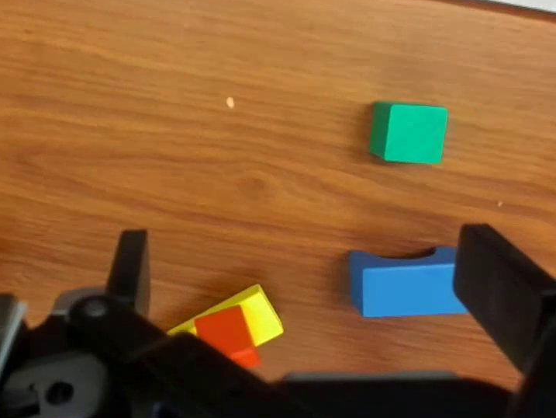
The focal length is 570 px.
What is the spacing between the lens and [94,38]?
314 mm

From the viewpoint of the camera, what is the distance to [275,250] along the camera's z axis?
14.05 inches

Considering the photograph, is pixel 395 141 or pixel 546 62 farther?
pixel 546 62

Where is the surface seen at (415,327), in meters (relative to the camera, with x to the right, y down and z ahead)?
(0.086, 0.075, 0.379)

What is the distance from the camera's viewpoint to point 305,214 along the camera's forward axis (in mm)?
353

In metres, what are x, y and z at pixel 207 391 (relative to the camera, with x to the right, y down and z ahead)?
(-0.011, 0.027, 0.084)

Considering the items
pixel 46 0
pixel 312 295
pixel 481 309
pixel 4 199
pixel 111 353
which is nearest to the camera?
pixel 111 353

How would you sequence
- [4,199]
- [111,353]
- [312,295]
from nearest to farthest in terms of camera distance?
[111,353] < [4,199] < [312,295]

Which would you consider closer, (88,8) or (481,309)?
(481,309)

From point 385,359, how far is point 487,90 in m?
0.178

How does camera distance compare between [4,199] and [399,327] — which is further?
[399,327]

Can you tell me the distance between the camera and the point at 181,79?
32.5cm

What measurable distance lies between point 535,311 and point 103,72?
0.264 meters

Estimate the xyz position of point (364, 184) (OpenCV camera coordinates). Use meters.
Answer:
(0.052, -0.015, 0.353)

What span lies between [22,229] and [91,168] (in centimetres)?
5.8

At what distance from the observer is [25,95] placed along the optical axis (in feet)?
1.043

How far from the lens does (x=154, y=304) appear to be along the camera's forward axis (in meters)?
0.357

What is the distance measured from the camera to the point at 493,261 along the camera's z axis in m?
0.149

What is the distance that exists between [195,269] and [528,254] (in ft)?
0.677

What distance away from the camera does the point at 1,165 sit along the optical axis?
12.84 inches

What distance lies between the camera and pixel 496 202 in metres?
0.364

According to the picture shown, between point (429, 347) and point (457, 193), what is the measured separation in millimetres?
101

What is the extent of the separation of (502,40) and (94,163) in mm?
247
